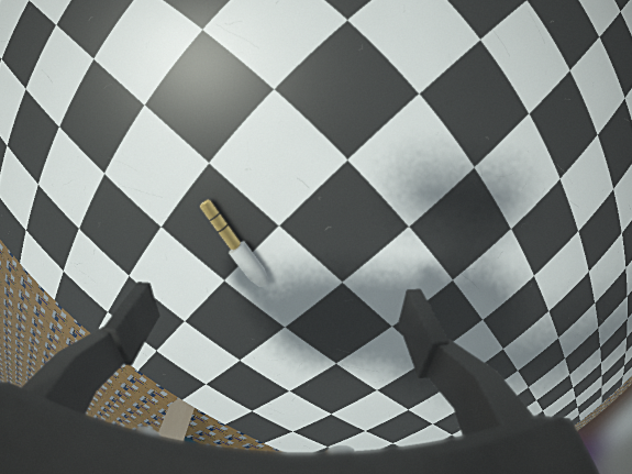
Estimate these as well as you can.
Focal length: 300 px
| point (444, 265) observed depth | 17 centimetres |
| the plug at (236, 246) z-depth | 15 centimetres |
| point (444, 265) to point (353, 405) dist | 14 centimetres |
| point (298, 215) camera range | 15 centimetres |
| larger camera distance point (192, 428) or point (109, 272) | point (192, 428) |
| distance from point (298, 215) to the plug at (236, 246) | 4 centimetres |
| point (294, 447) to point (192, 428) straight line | 188 centimetres |
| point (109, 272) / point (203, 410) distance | 16 centimetres |
